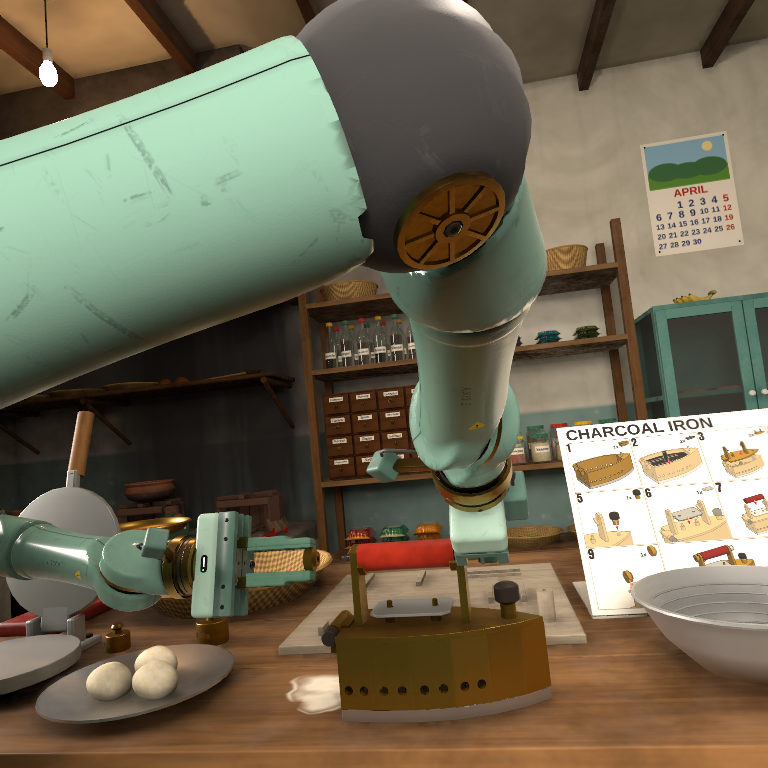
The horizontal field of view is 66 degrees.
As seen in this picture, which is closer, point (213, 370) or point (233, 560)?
point (233, 560)

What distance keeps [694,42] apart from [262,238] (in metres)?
3.65

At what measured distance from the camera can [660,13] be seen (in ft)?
8.97

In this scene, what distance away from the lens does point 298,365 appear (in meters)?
3.28

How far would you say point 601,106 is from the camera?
311.3cm

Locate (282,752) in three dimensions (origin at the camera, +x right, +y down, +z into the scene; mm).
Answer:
(-93, 338, 538)

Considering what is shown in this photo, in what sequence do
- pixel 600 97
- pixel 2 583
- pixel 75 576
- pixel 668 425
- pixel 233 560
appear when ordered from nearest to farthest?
1. pixel 233 560
2. pixel 75 576
3. pixel 668 425
4. pixel 2 583
5. pixel 600 97

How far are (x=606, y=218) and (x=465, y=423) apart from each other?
3023mm

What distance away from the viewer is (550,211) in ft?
10.22

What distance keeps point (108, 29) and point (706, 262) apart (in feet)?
9.78

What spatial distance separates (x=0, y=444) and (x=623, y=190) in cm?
376.2

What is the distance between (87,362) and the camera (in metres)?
0.19

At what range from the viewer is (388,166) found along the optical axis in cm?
17.0

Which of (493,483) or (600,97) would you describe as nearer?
(493,483)

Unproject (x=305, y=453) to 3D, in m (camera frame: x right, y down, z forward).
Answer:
(-0.433, 0.384, 3.237)

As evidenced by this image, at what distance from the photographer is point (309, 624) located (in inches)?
34.37

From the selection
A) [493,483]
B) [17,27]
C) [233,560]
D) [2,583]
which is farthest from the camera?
[2,583]

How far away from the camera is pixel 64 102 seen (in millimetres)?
2794

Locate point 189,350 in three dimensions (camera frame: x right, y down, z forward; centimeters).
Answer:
(-112.7, -19.4, 340.0)

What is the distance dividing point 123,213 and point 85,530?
905mm

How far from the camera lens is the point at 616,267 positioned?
265.2cm

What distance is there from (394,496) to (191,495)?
116.5cm

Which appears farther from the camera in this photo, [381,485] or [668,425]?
[381,485]
